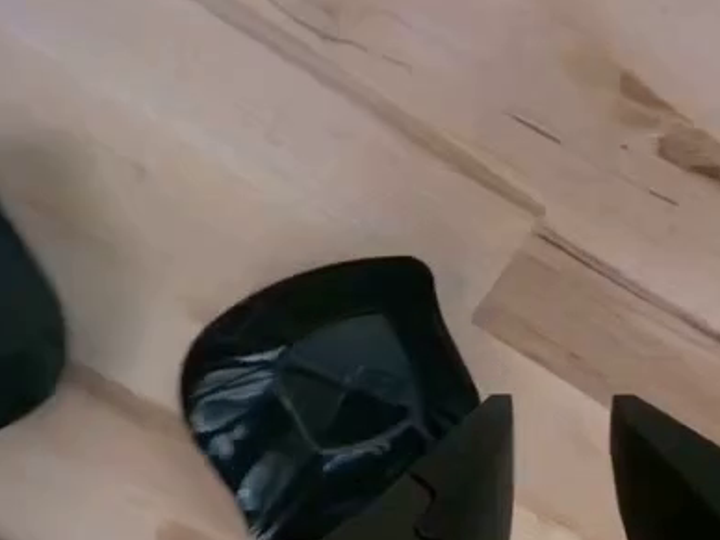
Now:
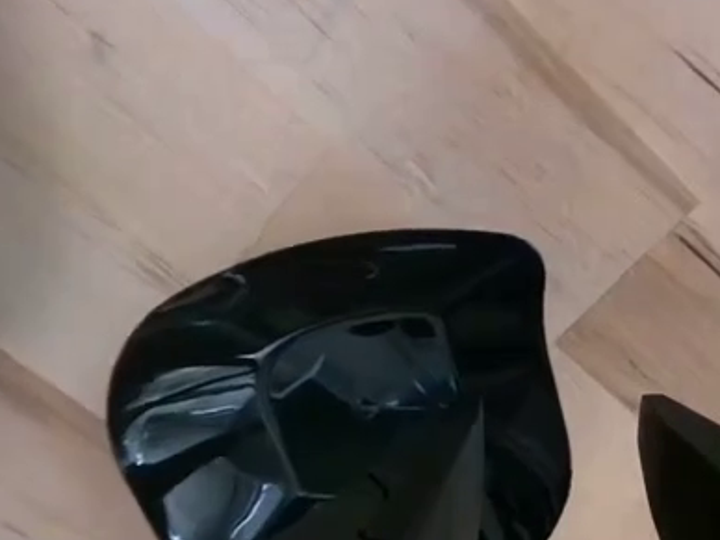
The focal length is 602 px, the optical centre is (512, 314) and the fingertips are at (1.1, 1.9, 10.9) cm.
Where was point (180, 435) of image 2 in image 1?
[226, 413]
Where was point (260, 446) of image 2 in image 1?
[280, 416]
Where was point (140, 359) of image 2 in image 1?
[195, 367]
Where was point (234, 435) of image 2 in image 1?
[259, 410]
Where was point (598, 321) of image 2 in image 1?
[497, 302]
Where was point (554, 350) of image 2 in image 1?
[469, 327]
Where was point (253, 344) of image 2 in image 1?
[266, 349]
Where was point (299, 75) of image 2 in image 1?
[263, 169]
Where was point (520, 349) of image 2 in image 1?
[432, 331]
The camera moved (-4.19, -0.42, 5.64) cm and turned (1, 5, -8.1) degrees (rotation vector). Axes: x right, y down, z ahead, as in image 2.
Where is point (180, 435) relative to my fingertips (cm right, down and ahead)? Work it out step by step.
In image 1: (226, 413)
Lens distortion: small
Without the rotation = (226, 413) rotated by (-1, -5, 8.1) degrees = (145, 382)
Parallax in y = 382 - 435 = -53 px
Pixels from centre = 382 - 314 = 68 px
Depth = (focal length * move down - pixels from centre * move ahead) / parallax = (602 * (-0.42) - 68 * 5.64) / (-53) = (-252.84 - 383.52) / (-53) = -636.36 / (-53) = 12.0 cm
Right of the camera = (x - centre x) * depth / focal length = (180 - 512) * 12.0 / 602 = -6.6 cm
Down from the camera = (y - centre y) * depth / focal length = (435 - 314) * 12.0 / 602 = 2.4 cm
Offset = (right, down, depth) - fingertips = (-6.6, 2.4, 12.0) - (1.1, 1.9, 10.9) = (-7.7, 0.5, 1.1) cm
Between the fingers? no
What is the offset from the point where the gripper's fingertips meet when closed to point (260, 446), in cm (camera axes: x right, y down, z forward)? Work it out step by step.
In image 1: (280, 416)
Lens distortion: small
Without the rotation = (280, 416) rotated by (-1, -5, 8.1) degrees = (203, 392)
Parallax in x = 203 - 260 = -57 px
Pixels from centre = 203 - 512 = -309 px
Depth = (focal length * move right - pixels from centre * move ahead) / parallax = (602 * (-4.19) - (-309) * 5.64) / (-57) = (-2522.38 - (-1742.76)) / (-57) = -779.62 / (-57) = 13.7 cm
Right of the camera = (x - centre x) * depth / focal length = (260 - 512) * 13.7 / 602 = -5.7 cm
Down from the camera = (y - centre y) * depth / focal length = (446 - 314) * 13.7 / 602 = 3.0 cm
Offset = (right, down, depth) - fingertips = (-5.7, 3.0, 13.7) - (1.1, 1.9, 10.9) = (-6.8, 1.1, 2.8) cm
Between the fingers? no
